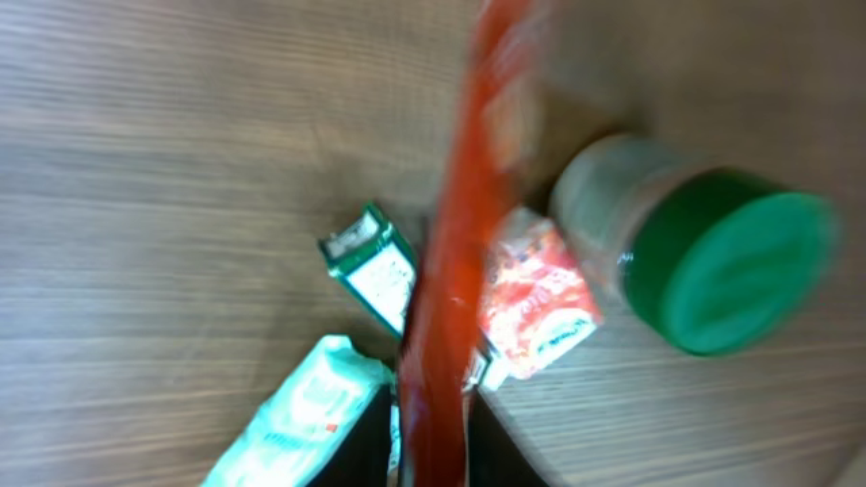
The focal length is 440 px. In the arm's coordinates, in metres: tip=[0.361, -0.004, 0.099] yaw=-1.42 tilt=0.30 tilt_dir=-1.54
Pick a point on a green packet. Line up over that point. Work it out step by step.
Green packet: at (371, 259)
Going straight down, the gripper lands at: (364, 238)
Gap right in the image ≈ 0.001 m
Gap up in the image ≈ -0.005 m
Image right, in the arm's axes = (cos(yaw), sin(yaw)) = (cos(-1.42), sin(-1.42)) = (0.150, -0.989)
Image up, in the arm's axes = (-sin(yaw), cos(yaw)) = (0.989, 0.150)
Move = gap right × image right + gap up × image up = 0.001 × (0.150, -0.989) + (-0.005) × (0.989, 0.150) = (-0.005, -0.002) m
Target = tip + move = (0.361, -0.004) + (-0.005, -0.002) = (0.356, -0.006) m
Distance to move = √((-0.005)² + (-0.002)²) = 0.005 m
Lined up already (within 0.02 m)? 0.005 < 0.02, so yes
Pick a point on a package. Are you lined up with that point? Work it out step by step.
Package: at (539, 315)
Going straight down, the gripper lands at: (364, 238)
Gap right in the image ≈ 0.076 m
Gap up in the image ≈ -0.047 m
Image right, in the arm's axes = (cos(yaw), sin(yaw)) = (cos(-1.42), sin(-1.42)) = (0.150, -0.989)
Image up, in the arm's axes = (-sin(yaw), cos(yaw)) = (0.989, 0.150)
Move = gap right × image right + gap up × image up = 0.076 × (0.150, -0.989) + (-0.047) × (0.989, 0.150) = (-0.035, -0.082) m
Target = tip + move = (0.361, -0.004) + (-0.035, -0.082) = (0.326, -0.086) m
Distance to move = √((-0.035)² + (-0.082)²) = 0.089 m
Lined up (within 0.02 m)? 0.089 ≥ 0.02, so no
